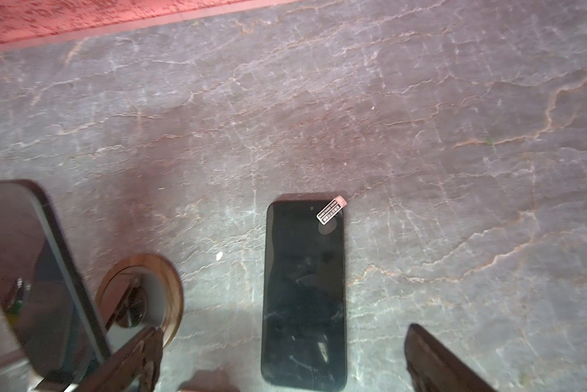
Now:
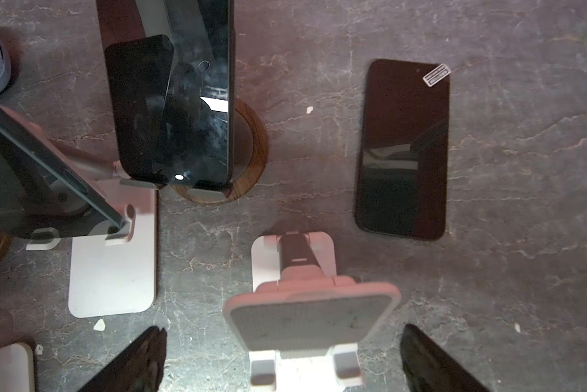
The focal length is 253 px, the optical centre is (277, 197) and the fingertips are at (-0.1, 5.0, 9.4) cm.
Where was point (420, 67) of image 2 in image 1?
[314, 205]
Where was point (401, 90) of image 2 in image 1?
[298, 231]
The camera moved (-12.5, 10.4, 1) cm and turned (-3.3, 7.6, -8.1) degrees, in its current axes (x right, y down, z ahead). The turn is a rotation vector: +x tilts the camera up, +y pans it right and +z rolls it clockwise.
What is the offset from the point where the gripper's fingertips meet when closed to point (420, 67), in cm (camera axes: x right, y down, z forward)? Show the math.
Match in image 1: (314, 205)
Lens distortion: small
With the camera's turn undone = (314, 205) rotated by (3.3, -7.6, 8.1) degrees = (280, 193)
Disparity in x = 280 - 420 = -140 px
Pixels from centre = 280 - 277 = 3 px
Depth = (focal length × move right - pixels from centre × move ahead) / disparity = (253 × (-12.5) - 3 × 1) / (-140) = (-3162.5 - 3) / (-140) = -3165.5 / (-140) = 22.6 cm
Right of the camera ≈ 12.8 cm
Down from the camera ≈ -10.8 cm
Offset = (right, down, depth) - fingertips = (12.8, -10.8, 22.6) - (-0.1, 5.0, 9.4) = (12.9, -15.8, 13.2) cm
Would closing now pinch that exact spot? no
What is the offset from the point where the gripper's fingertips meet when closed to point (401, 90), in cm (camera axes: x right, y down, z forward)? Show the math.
Match in image 1: (298, 231)
Lens distortion: small
With the camera's turn undone = (298, 231) rotated by (3.3, -7.6, 8.1) degrees = (261, 216)
Disparity in x = 261 - 401 = -140 px
Pixels from centre = 261 - 277 = -16 px
Depth = (focal length × move right - pixels from centre × move ahead) / disparity = (253 × (-12.5) - (-16) × 1) / (-140) = (-3162.5 - (-16)) / (-140) = -3146.5 / (-140) = 22.5 cm
Right of the camera ≈ 11.0 cm
Down from the camera ≈ -8.8 cm
Offset = (right, down, depth) - fingertips = (11.0, -8.8, 22.5) - (-0.1, 5.0, 9.4) = (11.1, -13.8, 13.1) cm
Would closing now pinch that exact spot? no
